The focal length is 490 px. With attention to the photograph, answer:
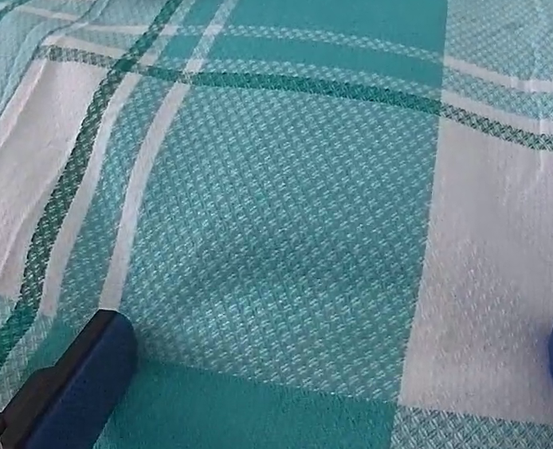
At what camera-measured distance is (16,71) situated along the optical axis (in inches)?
5.90

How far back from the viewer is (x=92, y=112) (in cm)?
13.4

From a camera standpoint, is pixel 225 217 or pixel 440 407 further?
pixel 225 217

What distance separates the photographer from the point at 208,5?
15.6 centimetres

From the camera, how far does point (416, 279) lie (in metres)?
0.097

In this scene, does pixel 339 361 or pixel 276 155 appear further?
pixel 276 155

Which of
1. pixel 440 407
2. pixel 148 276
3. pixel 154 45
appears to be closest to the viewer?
pixel 440 407

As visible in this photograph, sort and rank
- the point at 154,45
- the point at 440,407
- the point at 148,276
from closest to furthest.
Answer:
the point at 440,407
the point at 148,276
the point at 154,45

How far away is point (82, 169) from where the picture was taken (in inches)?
4.82

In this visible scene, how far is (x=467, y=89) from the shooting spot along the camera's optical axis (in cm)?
12.4

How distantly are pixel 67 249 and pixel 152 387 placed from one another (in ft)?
0.131

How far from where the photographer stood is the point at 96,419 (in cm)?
8.3

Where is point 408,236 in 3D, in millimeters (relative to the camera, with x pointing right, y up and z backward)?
(28, -3, -102)

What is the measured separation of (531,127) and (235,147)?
0.253ft

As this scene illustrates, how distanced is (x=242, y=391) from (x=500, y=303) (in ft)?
0.177

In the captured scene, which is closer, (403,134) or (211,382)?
(211,382)

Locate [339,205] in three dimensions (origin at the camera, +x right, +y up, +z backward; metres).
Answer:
(0.014, 0.004, -0.108)

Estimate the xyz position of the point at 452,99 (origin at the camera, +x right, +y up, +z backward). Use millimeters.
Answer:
(47, 33, -122)

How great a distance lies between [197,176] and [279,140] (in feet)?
0.072

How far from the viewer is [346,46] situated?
0.137 m

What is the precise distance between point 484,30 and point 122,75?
11.6cm

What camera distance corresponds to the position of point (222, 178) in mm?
115

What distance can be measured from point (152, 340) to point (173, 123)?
0.191 ft
